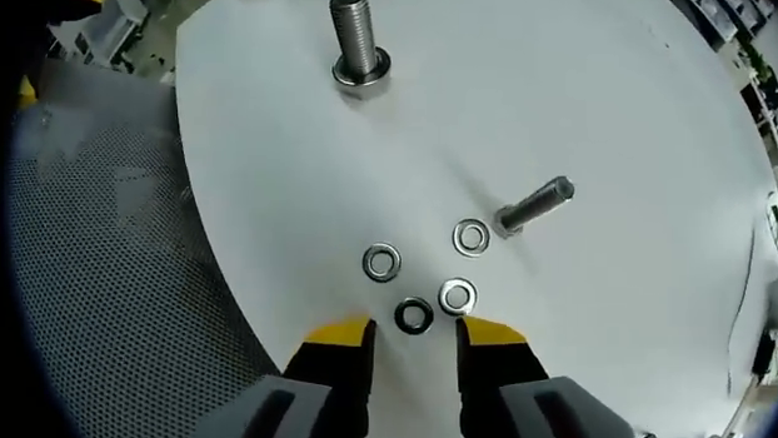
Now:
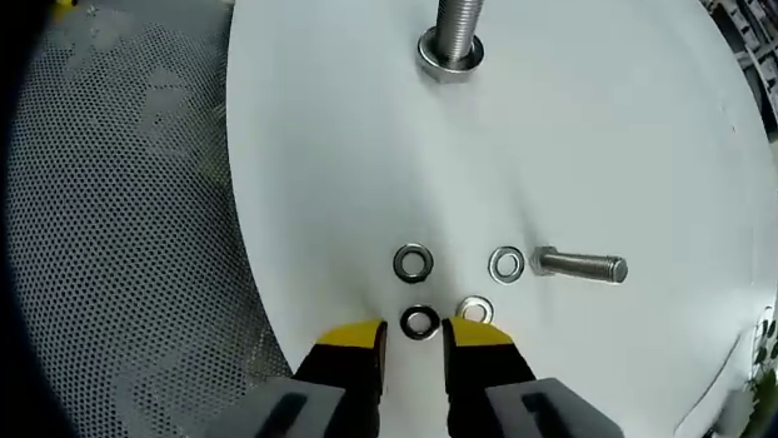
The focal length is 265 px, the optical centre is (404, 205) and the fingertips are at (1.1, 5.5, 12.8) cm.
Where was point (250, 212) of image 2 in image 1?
[231, 265]
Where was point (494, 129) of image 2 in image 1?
[420, 122]
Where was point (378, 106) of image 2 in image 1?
[314, 135]
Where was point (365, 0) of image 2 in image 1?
[283, 49]
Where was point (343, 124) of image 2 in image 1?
[288, 160]
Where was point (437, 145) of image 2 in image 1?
[372, 152]
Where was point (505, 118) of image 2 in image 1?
[428, 109]
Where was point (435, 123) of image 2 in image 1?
[366, 133]
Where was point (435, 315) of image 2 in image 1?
[427, 307]
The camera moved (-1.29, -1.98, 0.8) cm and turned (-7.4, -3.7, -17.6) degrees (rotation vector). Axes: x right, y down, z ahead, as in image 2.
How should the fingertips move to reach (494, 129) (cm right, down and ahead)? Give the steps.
Match in image 1: (420, 122)
Lens distortion: small
Without the rotation = (420, 122) rotated by (7.4, 3.7, 17.6) degrees = (470, 94)
Shift in y = 94 - 129 = -35 px
Pixels from centre = 94 - 205 = -111 px
Depth = (focal length * move down - pixels from centre * move ahead) / shift = (265 * (-1.98) - (-111) * 0.8) / (-35) = (-524.7 - (-88.8)) / (-35) = -435.9 / (-35) = 12.5 cm
Right of the camera ~ 4.6 cm
Down from the camera ~ -3.8 cm
From the fingertips = (right, down, depth) - fingertips = (4.6, -3.8, 12.5) - (1.1, 5.5, 12.8) = (3.5, -9.3, -0.3) cm
Would the fingertips close on that exact spot? no
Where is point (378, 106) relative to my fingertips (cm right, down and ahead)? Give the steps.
Match in image 1: (314, 135)
Lens distortion: small
Without the rotation = (314, 135) rotated by (7.4, 3.7, 17.6) degrees = (360, 76)
Shift in y = 76 - 106 = -30 px
Pixels from centre = 76 - 205 = -129 px
Depth = (focal length * move down - pixels from centre * move ahead) / shift = (265 * (-1.98) - (-129) * 0.8) / (-30) = (-524.7 - (-103.2)) / (-30) = -421.5 / (-30) = 14.1 cm
Right of the camera ~ -1.5 cm
Down from the camera ~ -5.5 cm
From the fingertips = (right, down, depth) - fingertips = (-1.5, -5.5, 14.1) - (1.1, 5.5, 12.8) = (-2.6, -11.0, 1.3) cm
Would the fingertips close on that exact spot? no
